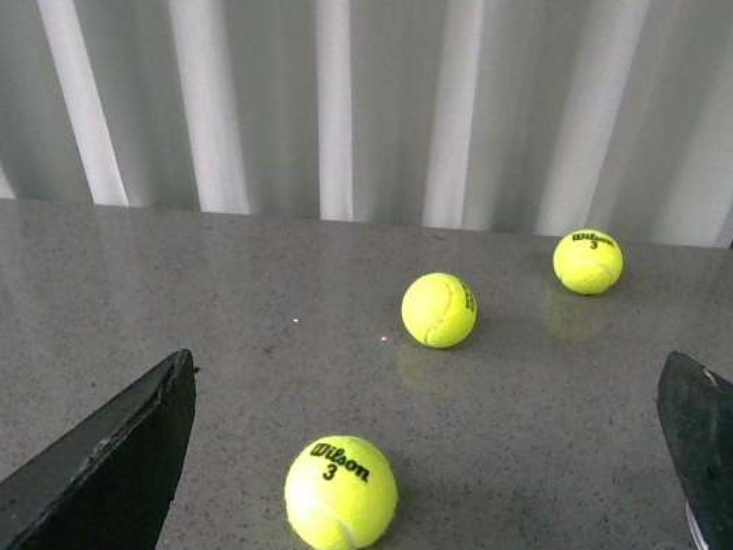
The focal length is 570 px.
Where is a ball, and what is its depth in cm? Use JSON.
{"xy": [340, 482], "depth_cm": 32.7}
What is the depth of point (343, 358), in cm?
50.0
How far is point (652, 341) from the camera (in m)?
0.55
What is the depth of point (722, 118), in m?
0.63
